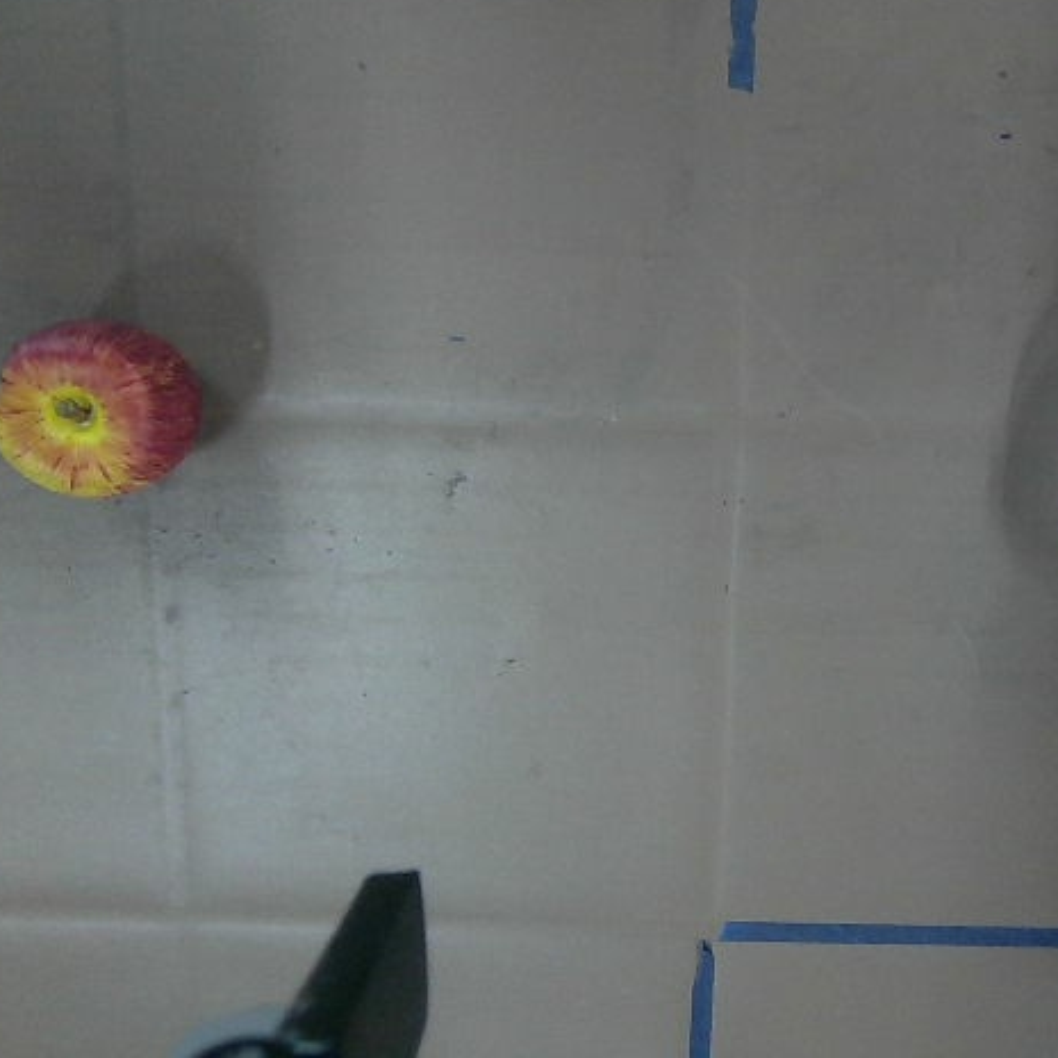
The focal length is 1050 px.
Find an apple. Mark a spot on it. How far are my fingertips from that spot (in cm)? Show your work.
Where the fingertips would meet: pixel (742, 900), depth ≈ 16.0 cm
Apple: pixel (98, 399), depth ≈ 38.9 cm
Forward = object depth - fingertip depth = 38.9 - 16.0 = 22.9 cm
Right of the fingertips ≈ -22.3 cm
Down from the fingertips ≈ -9.9 cm
Total distance = √(forward² + right² + down²) = √(22.9² + (-22.3)² + (-9.9)²) = 33.5 cm
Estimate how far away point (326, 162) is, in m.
0.43
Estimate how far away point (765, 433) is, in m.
0.45
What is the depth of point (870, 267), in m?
0.44
